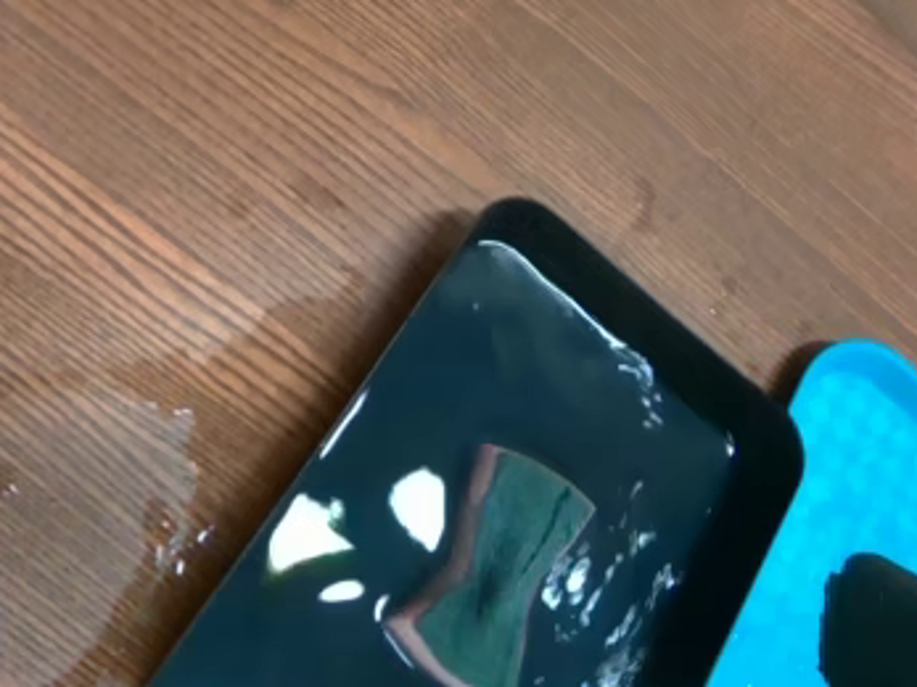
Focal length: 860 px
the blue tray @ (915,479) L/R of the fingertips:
right
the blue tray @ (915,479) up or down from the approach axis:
down
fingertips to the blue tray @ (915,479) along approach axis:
28.6 centimetres
